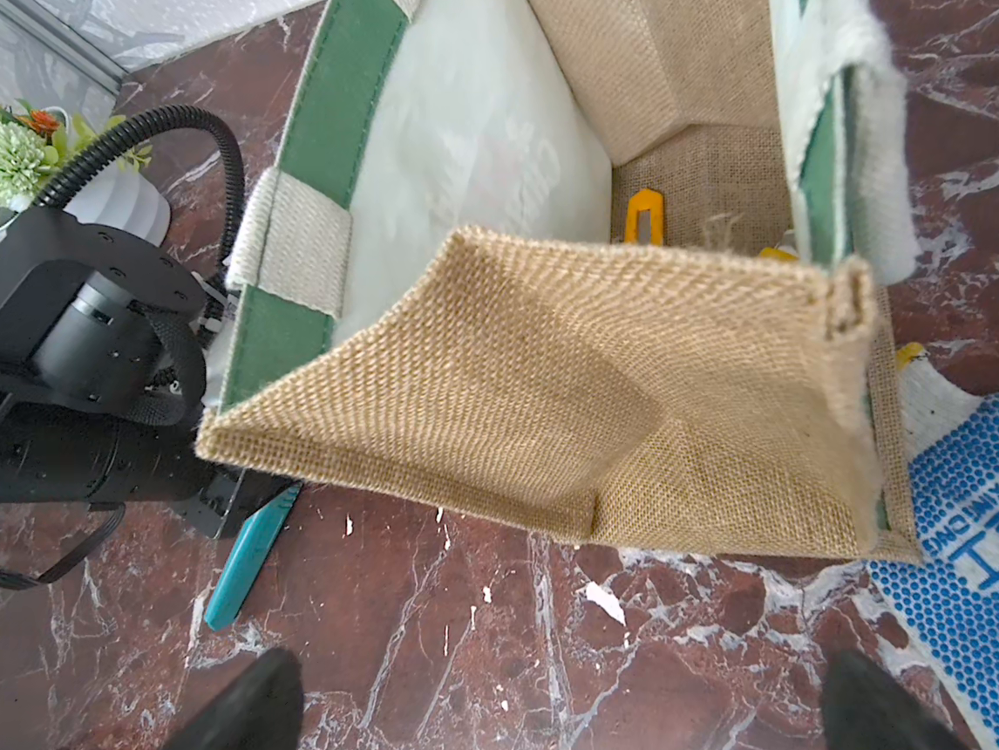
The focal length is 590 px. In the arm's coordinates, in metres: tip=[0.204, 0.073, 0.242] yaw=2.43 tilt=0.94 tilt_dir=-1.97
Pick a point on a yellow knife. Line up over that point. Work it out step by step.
Yellow knife: at (646, 216)
Where the gripper would land: (743, 633)
Gap right in the picture ≈ -0.032 m
Gap up in the picture ≈ 0.232 m
Picture right, in the arm's axes = (cos(yaw), sin(yaw)) = (cos(2.43), sin(2.43)) = (-0.757, 0.653)
Picture up, in the arm's axes = (-sin(yaw), cos(yaw)) = (-0.653, -0.757)
Move = gap right · picture right + gap up · picture up = -0.032 · (-0.757, 0.653) + 0.232 · (-0.653, -0.757) = (-0.127, -0.197) m
New position = tip + move = (0.204, 0.073) + (-0.127, -0.197) = (0.077, -0.124) m
Length of the move = √((-0.127)² + (-0.197)²) = 0.234 m
Lined up to begin with (within 0.02 m)? 0.234 ≥ 0.02, so no
